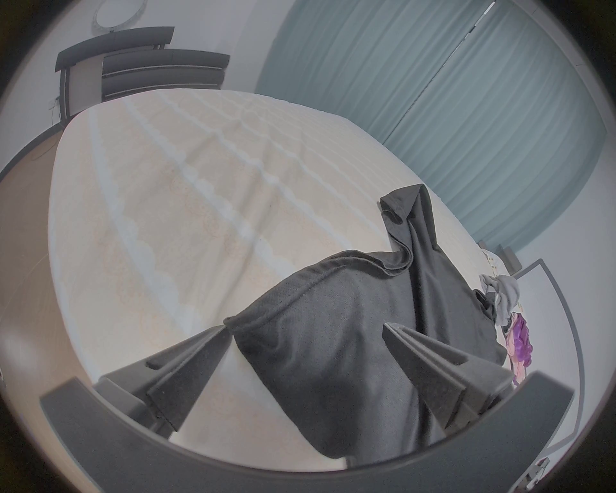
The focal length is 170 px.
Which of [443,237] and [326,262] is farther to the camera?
[443,237]

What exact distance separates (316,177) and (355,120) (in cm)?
151.7

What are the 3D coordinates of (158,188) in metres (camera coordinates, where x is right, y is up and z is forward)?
(-0.132, 0.052, 0.112)

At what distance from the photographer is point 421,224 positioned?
241 millimetres

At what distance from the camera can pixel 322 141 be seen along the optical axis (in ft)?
1.17

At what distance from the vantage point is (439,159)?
1.05 metres

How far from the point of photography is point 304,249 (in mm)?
149

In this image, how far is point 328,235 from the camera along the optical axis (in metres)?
0.17

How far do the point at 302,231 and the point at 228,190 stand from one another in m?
0.08

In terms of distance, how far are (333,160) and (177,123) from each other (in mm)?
281

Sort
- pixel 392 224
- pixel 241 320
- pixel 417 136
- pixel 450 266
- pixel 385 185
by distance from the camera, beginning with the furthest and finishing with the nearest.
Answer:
pixel 417 136 > pixel 385 185 > pixel 450 266 > pixel 392 224 > pixel 241 320

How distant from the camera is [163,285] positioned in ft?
0.27

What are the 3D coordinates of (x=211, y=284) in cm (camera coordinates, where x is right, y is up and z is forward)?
(-6.3, -2.5, 9.8)

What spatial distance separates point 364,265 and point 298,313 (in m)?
0.09

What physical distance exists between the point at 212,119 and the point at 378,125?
1.49 metres

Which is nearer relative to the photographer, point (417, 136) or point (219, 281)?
point (219, 281)

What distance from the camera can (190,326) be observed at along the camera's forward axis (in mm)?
79

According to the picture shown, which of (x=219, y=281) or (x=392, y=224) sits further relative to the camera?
(x=392, y=224)

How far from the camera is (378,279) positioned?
0.527 ft

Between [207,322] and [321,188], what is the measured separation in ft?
0.66

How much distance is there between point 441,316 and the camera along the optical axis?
0.17 metres

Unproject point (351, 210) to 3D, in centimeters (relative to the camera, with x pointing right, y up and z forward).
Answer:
(6.0, 4.9, 22.3)

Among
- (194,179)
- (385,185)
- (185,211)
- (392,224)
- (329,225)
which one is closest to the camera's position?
(185,211)
